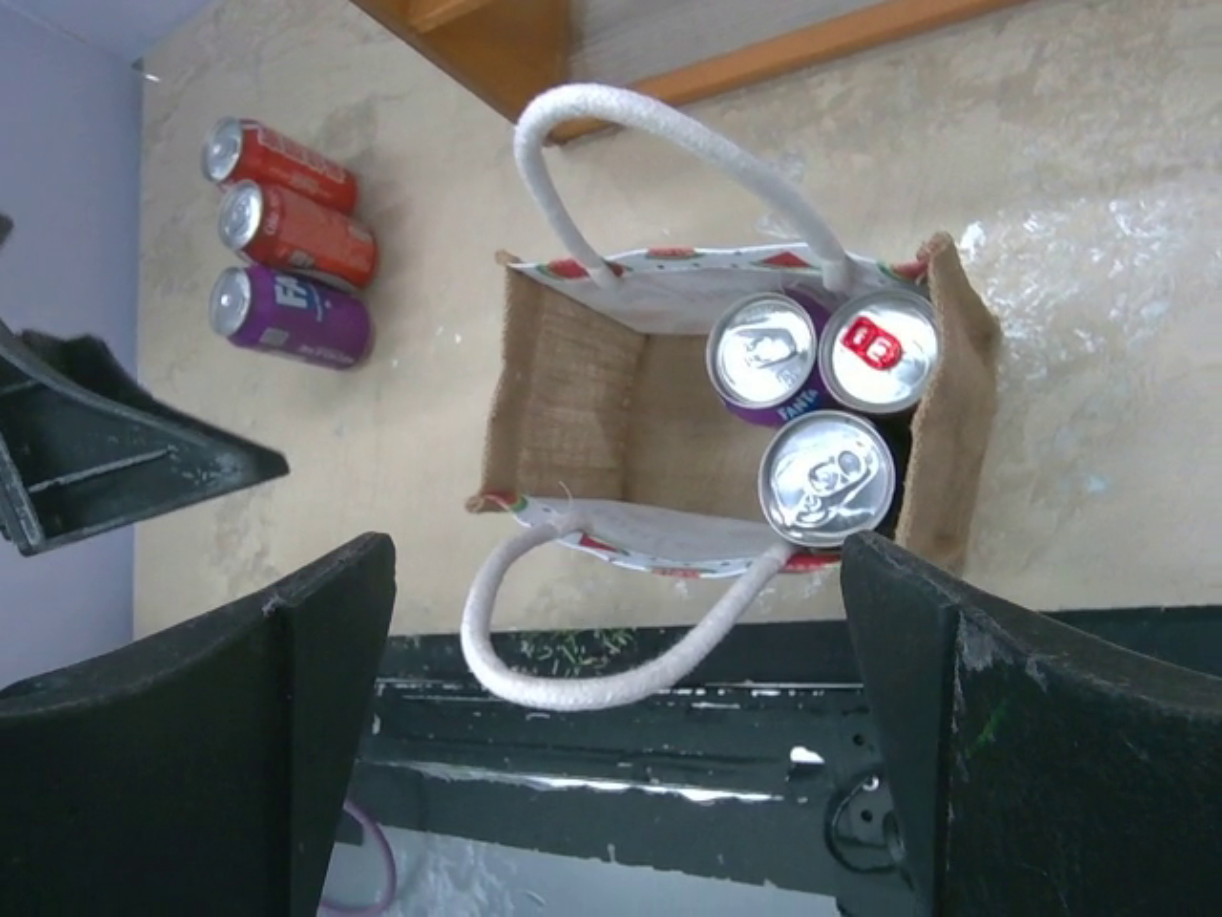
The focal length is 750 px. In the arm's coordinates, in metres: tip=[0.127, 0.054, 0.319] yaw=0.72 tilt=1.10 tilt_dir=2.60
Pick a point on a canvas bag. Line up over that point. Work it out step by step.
Canvas bag: at (617, 453)
Where the gripper would land: (911, 554)
Offset right in the image ≈ -0.174 m
Offset up in the image ≈ 0.065 m
Image right, in the arm's axes = (cos(yaw), sin(yaw)) = (cos(0.72), sin(0.72)) = (0.752, 0.659)
Image up, in the arm's axes = (-sin(yaw), cos(yaw)) = (-0.659, 0.752)
Move = offset right × image right + offset up × image up = -0.174 × (0.752, 0.659) + 0.065 × (-0.659, 0.752) = (-0.174, -0.066) m
Target = tip + move = (0.127, 0.054) + (-0.174, -0.066) = (-0.047, -0.012) m
Length of the move = √((-0.174)² + (-0.066)²) = 0.186 m
Lined up before moving (within 0.02 m)? 0.186 ≥ 0.02, so no
